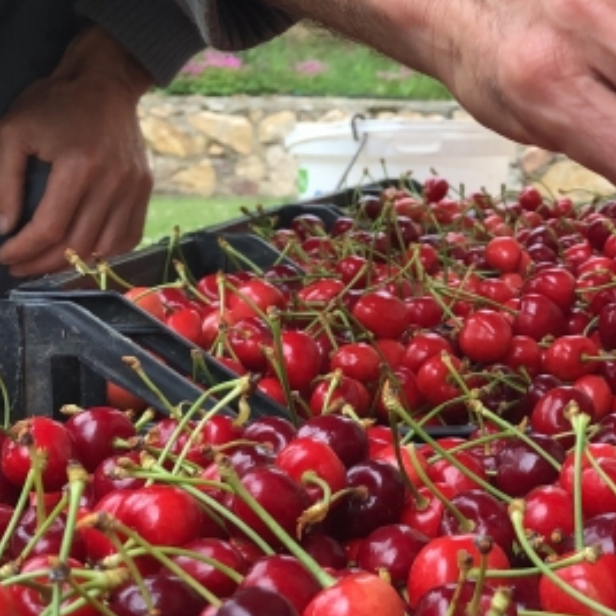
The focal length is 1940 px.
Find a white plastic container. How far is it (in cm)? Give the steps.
Pixel: (396, 152)
Endpoints: (286, 150), (516, 152)
Size in pixels = sqrt((516 - 286)^2 + (152 - 150)^2) = 230 px
True size: about 29.0 cm
Depth = focal length * true size / size in pixels = 1940 * 29.0 / 230 = 244.6 cm
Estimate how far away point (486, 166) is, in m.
2.522
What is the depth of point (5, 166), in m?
1.362
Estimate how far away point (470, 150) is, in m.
2.462
